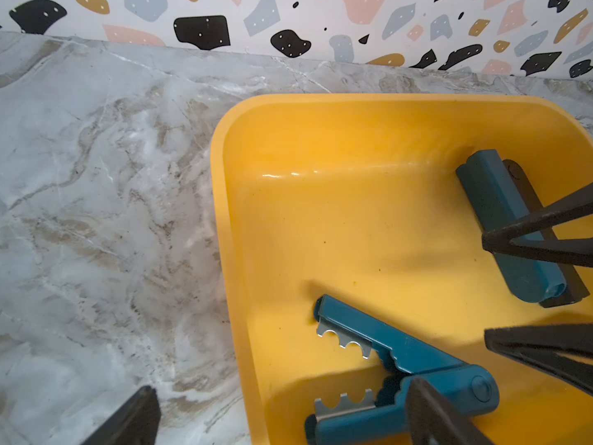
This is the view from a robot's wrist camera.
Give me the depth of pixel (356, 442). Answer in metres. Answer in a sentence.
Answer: Relative to the camera, pixel (356, 442) sits at a depth of 0.163 m.
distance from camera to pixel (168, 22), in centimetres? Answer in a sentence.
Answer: The camera sees pixel (168, 22) at a depth of 28.0 cm.
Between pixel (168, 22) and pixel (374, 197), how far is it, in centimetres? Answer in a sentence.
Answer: Pixel (374, 197) and pixel (168, 22) are 26.0 cm apart.
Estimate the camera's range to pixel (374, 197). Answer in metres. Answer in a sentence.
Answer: The range from the camera to pixel (374, 197) is 0.269 m.
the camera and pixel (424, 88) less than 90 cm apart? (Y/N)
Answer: Y
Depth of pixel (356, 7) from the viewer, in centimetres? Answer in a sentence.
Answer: The z-distance from the camera to pixel (356, 7) is 32.4 cm.
